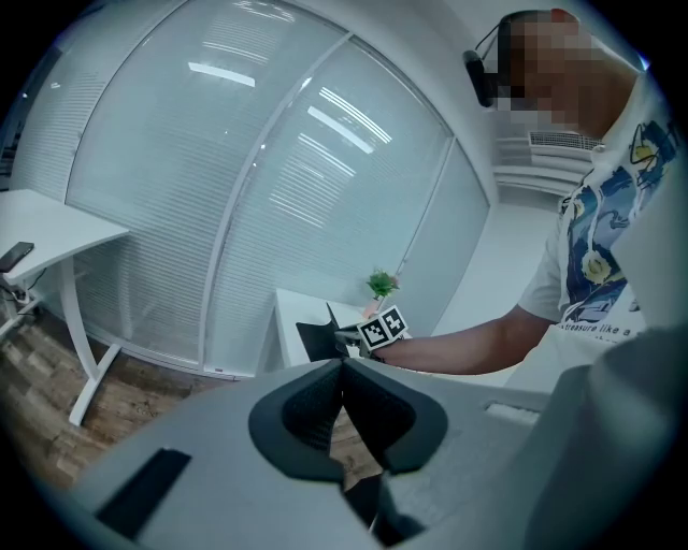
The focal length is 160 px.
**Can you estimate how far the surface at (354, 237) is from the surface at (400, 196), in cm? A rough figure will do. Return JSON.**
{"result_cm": 45}

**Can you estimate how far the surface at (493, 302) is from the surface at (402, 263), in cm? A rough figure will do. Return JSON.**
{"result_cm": 134}

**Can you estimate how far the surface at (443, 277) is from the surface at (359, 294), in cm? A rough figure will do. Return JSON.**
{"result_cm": 102}

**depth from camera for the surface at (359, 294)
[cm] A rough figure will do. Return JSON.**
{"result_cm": 113}

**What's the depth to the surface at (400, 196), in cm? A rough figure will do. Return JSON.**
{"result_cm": 101}

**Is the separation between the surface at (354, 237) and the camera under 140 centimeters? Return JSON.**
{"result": true}

